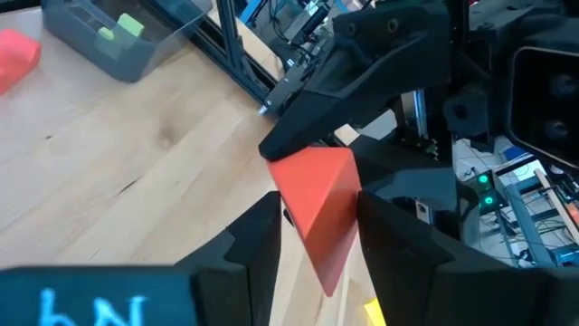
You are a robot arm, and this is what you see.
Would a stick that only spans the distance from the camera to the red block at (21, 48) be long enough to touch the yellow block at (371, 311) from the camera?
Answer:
no
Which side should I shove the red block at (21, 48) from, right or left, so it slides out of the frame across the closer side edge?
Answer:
right
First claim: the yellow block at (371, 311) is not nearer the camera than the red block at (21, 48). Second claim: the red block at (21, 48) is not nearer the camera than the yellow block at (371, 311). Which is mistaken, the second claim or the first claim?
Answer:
the second claim
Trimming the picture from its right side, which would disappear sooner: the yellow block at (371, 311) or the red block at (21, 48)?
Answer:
the yellow block
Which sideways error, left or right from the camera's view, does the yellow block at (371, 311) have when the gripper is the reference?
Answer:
right
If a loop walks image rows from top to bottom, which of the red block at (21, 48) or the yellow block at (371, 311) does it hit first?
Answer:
the red block
